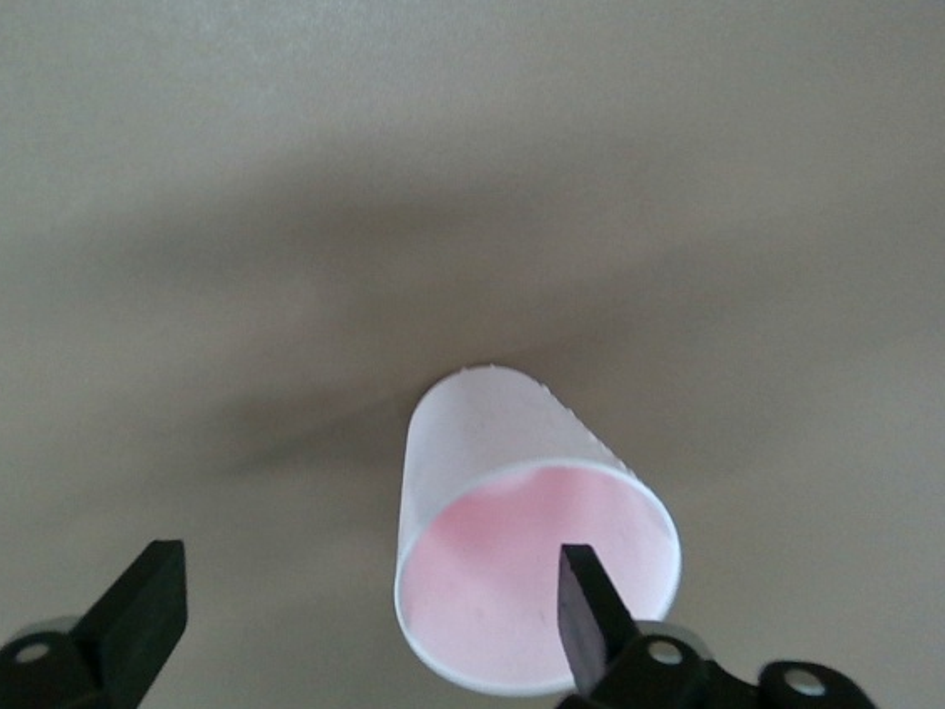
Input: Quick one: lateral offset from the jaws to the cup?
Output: Right 3.1 centimetres
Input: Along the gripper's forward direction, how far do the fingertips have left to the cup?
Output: 0.8 centimetres
